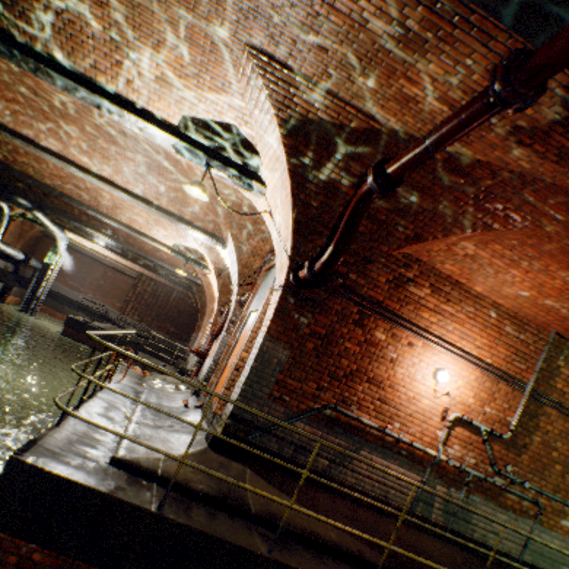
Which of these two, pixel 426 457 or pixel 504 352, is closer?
pixel 426 457

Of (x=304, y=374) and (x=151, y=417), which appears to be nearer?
(x=304, y=374)

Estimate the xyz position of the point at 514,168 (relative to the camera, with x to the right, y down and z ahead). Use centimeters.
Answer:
(239, -117, 526)

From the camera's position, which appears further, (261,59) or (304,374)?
(304,374)

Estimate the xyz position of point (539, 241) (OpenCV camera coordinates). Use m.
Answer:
(3.27, -0.50, 6.38)

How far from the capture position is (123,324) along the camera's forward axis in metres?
30.2

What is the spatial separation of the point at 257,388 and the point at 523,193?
416 centimetres

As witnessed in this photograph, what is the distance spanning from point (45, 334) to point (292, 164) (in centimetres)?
3575

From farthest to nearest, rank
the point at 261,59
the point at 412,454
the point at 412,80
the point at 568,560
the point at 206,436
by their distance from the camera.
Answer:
the point at 568,560, the point at 412,454, the point at 206,436, the point at 261,59, the point at 412,80

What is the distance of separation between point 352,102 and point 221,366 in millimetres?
6669

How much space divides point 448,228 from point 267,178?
2.67m

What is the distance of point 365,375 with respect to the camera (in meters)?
7.42

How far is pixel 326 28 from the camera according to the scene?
4.56 meters

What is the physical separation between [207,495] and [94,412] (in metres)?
2.86

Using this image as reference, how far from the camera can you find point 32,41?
263 inches

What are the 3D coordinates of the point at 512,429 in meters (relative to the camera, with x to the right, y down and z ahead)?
(3.88, 2.52, 7.96)

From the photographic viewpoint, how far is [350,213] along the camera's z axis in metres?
5.76

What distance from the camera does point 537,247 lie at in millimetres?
6516

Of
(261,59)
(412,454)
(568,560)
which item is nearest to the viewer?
(261,59)

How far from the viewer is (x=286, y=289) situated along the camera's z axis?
22.7 feet

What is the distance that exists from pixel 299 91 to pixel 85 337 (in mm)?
25678

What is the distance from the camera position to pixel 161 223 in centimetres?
1540

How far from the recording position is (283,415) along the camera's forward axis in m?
7.03
